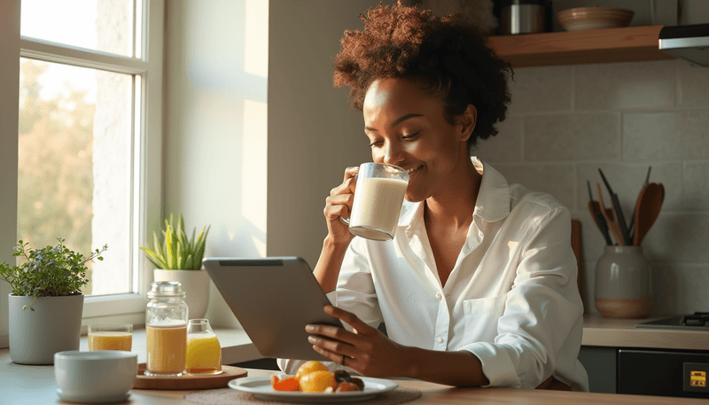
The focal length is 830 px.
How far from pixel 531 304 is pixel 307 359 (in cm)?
44

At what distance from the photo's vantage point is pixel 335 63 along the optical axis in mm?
2031

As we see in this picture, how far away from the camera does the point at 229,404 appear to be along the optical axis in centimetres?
122

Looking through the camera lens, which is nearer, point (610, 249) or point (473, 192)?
point (473, 192)

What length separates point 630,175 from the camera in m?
3.02

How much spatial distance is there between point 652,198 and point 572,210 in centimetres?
33

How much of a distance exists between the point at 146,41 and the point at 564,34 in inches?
54.5

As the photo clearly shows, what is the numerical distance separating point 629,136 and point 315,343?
6.73 ft

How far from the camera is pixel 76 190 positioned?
2404mm

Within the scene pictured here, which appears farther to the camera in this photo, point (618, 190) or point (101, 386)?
point (618, 190)

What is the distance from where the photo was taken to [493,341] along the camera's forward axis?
5.77 feet

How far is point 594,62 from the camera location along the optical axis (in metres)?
3.06

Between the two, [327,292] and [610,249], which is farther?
[610,249]

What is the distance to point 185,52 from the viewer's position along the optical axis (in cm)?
262

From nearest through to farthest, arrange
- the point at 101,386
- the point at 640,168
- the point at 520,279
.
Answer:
the point at 101,386
the point at 520,279
the point at 640,168

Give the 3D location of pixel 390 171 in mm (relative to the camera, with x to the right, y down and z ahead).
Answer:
(69, -59, 1596)

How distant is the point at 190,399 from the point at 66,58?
1.41m

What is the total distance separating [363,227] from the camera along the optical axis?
1.63m

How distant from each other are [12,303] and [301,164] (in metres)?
1.08

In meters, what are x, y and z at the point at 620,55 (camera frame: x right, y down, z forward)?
(0.93, -0.51, 2.89)

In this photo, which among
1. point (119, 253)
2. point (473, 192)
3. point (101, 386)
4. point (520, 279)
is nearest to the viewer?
point (101, 386)

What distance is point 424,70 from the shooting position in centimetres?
180

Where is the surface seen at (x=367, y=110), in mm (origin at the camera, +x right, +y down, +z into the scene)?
(28, -200, 1808)
